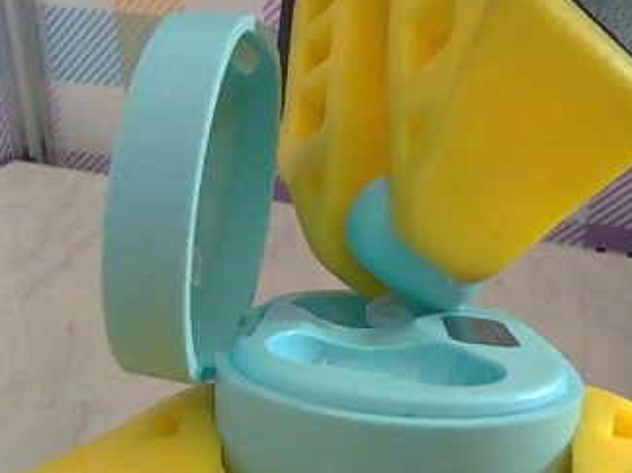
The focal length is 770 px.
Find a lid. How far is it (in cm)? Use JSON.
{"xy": [198, 133], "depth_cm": 6.5}
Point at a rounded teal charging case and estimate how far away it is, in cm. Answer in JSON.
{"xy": [394, 430], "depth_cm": 6.3}
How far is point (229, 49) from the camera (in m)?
0.071
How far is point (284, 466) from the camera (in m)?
0.067
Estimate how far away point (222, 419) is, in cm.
7.3
